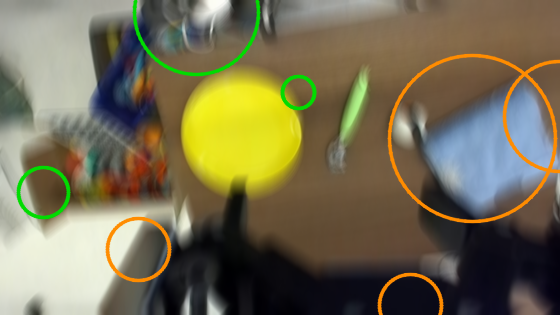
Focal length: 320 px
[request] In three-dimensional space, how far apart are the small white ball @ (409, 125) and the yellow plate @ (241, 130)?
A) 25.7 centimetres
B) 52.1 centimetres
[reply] A) 25.7 centimetres
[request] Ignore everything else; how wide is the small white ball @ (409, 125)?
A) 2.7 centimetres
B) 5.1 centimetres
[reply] B) 5.1 centimetres
